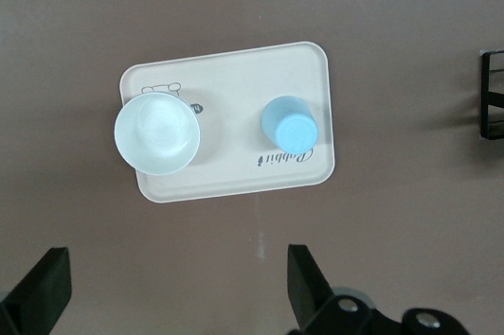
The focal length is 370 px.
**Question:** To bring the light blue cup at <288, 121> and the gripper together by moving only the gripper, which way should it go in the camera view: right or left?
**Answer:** right

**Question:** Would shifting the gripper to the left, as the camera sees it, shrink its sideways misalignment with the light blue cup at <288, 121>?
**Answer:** no

